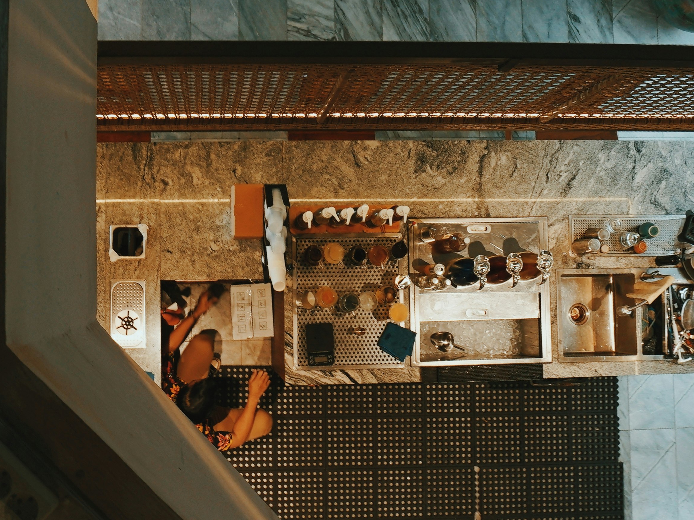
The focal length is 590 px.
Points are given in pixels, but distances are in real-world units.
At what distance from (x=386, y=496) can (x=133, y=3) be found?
12.4 feet

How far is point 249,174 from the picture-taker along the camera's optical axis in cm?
365

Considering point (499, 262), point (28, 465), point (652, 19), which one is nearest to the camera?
point (28, 465)

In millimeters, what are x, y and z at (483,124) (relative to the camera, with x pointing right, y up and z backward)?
(581, 571, -2450)

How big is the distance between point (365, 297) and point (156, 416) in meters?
2.87

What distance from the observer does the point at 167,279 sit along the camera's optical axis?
369 cm

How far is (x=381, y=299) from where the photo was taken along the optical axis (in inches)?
140

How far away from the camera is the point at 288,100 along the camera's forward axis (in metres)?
2.17

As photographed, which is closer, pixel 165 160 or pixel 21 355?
pixel 21 355

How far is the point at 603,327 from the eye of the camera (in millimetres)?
3664

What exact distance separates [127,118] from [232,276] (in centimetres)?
140

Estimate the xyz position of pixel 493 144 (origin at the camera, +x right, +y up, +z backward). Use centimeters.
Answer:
(93, 72, -363)

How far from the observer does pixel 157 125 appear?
248 centimetres

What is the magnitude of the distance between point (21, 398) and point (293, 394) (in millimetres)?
3517

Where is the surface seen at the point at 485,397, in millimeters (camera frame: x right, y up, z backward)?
(966, -961, -3976)

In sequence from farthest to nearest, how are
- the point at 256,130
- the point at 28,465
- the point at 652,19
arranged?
the point at 652,19, the point at 256,130, the point at 28,465

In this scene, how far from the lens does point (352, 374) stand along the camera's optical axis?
358 centimetres

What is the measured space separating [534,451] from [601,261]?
1429 millimetres

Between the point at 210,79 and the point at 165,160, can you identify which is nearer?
the point at 210,79

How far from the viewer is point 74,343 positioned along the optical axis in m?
0.65

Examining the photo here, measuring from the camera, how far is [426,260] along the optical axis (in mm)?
3568

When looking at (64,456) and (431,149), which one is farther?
(431,149)

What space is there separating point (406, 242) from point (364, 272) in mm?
314
